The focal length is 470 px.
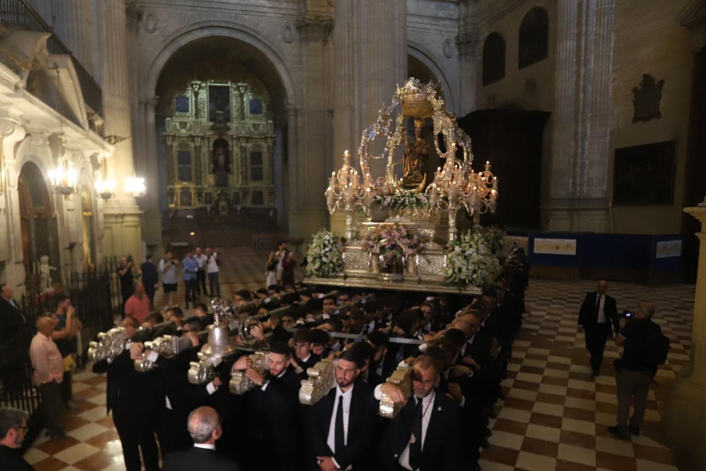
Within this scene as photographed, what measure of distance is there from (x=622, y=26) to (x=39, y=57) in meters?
16.3

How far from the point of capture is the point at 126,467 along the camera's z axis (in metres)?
3.93

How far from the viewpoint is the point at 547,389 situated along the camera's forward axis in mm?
6393

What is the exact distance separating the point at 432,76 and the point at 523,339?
17.0m

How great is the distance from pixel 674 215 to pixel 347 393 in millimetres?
14931

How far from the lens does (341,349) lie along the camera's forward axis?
14.8ft

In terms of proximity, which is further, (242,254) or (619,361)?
(242,254)

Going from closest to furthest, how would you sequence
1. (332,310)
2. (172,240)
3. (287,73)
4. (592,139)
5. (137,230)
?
1. (332,310)
2. (137,230)
3. (592,139)
4. (287,73)
5. (172,240)

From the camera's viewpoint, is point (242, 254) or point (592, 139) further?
point (242, 254)

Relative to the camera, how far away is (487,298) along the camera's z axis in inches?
236

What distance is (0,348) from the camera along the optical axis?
199 inches

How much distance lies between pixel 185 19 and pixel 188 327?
17.9m

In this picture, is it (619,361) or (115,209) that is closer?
(619,361)

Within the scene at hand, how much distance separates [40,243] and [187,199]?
25971mm

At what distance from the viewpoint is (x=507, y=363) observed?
286 inches

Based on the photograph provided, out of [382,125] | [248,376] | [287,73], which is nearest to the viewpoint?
[248,376]

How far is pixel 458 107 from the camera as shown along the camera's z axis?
914 inches

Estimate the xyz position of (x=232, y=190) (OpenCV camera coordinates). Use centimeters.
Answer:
(-877, -322, 3402)

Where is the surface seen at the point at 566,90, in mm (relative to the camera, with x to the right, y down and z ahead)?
(7334, -4976, 16718)

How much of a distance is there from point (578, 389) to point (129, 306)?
6544 millimetres

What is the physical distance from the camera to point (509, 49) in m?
20.5

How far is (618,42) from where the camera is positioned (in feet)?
51.7

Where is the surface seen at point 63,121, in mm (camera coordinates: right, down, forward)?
(-4549, -1778, 7301)
